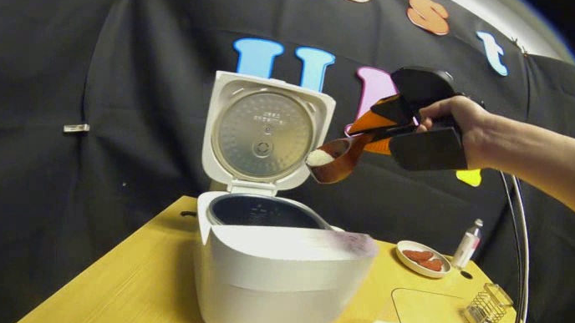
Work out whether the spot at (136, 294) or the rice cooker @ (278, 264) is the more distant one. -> The spot at (136, 294)
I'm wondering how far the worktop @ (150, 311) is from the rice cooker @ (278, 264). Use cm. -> 23.7 cm
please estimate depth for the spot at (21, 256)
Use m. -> 0.451 m
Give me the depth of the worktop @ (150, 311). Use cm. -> 30.4 cm
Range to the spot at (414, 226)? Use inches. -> 37.3 in
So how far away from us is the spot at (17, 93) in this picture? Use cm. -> 42.8 cm
